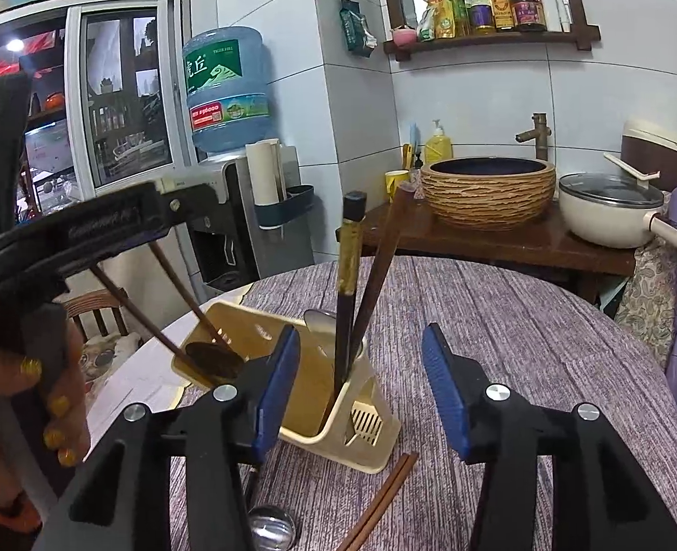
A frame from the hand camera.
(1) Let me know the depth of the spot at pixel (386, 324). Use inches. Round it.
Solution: 18 in.
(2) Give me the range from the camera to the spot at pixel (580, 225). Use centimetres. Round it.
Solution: 54 cm.
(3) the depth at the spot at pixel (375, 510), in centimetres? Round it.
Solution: 22 cm.
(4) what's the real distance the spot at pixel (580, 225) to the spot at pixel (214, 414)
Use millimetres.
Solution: 733 mm.
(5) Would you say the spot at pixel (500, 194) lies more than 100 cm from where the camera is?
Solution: No.
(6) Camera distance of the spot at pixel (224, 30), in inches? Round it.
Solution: 26 in.
